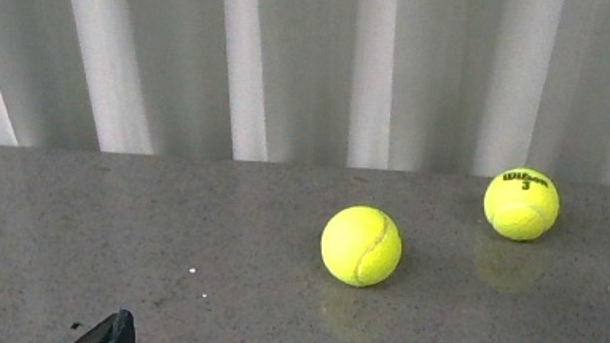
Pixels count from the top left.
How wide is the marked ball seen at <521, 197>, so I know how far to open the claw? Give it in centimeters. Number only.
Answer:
6.7
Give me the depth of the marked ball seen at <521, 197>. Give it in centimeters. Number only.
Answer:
58.6
